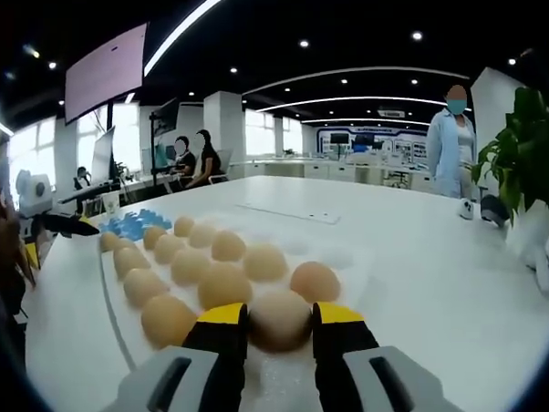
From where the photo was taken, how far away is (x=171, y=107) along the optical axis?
1.559 m

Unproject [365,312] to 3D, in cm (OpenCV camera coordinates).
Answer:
(8.4, 9.8, 14.4)

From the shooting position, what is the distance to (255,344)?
0.287 feet

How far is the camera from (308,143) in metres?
6.345

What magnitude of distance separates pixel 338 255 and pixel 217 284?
13.1 centimetres

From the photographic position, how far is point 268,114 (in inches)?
236.15

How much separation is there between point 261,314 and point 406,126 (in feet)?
23.305

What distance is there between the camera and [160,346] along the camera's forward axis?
0.265 ft

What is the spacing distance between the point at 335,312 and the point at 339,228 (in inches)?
11.25

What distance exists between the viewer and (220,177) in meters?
2.327

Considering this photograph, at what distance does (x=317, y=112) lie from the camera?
6063mm

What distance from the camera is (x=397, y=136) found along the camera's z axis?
5212mm

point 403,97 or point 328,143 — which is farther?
point 328,143

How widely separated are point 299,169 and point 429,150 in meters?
2.518

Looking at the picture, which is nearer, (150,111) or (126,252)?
(126,252)

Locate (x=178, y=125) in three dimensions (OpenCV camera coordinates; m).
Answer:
(-2.578, -2.188, 4.380)

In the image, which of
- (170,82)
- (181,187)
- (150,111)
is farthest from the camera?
(150,111)
